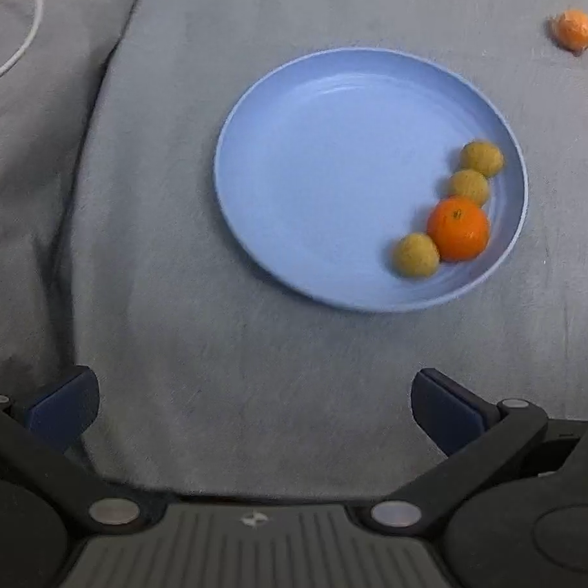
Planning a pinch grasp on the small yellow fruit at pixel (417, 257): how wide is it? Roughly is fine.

26 millimeters.

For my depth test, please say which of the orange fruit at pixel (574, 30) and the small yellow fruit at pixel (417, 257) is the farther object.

The orange fruit.

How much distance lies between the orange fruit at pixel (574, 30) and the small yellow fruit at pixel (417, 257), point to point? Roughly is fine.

282 millimeters.

